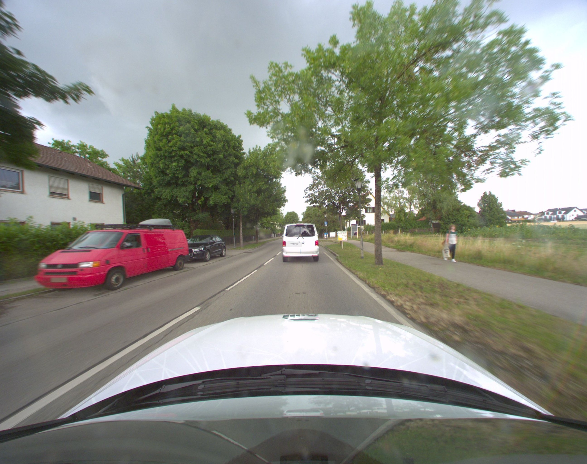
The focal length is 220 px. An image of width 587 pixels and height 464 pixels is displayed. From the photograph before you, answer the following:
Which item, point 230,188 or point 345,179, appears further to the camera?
point 230,188

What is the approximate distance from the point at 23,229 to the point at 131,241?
4912 mm

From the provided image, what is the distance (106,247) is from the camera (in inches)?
266

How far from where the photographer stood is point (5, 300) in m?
5.61

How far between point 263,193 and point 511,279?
18.3 m

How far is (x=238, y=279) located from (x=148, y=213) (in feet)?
68.6

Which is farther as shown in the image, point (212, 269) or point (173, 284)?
point (212, 269)

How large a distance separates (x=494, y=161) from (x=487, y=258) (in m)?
4.42

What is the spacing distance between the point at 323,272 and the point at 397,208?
34.4m

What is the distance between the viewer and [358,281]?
674 centimetres

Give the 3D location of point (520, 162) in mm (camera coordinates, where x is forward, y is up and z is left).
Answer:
(6331, 1936, -6410)

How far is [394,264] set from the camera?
914 centimetres

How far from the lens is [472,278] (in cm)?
667

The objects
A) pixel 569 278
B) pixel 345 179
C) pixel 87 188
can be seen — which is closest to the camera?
pixel 569 278

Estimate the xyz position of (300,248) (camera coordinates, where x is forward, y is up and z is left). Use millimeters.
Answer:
(10396, -842, -121)

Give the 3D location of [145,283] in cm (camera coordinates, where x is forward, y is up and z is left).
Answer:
(755, -179, 525)

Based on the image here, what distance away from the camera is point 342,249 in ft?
55.6

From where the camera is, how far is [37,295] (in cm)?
617

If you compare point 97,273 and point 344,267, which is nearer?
point 97,273

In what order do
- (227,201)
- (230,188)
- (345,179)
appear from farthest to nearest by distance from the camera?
(230,188), (227,201), (345,179)

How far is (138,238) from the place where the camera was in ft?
26.3

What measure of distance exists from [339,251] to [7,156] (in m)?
14.4

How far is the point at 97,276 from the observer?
6.17 meters
